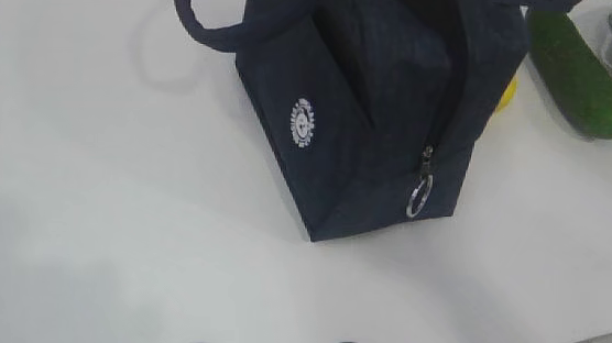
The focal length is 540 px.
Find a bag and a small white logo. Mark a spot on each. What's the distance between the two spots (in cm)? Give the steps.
Bag: pixel (374, 89), depth ≈ 30.8 cm
Small white logo: pixel (303, 114), depth ≈ 38.5 cm
Difference across the image ≈ 3.5 cm
Depth difference = 38.5 − 30.8 = 7.7 cm
Straight-line distance = √(difference across the image² + depth difference²) = √(3.5² + 7.7²) = 8.5 cm
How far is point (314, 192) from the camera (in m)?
0.400
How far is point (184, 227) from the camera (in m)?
0.430
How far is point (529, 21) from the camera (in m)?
0.544
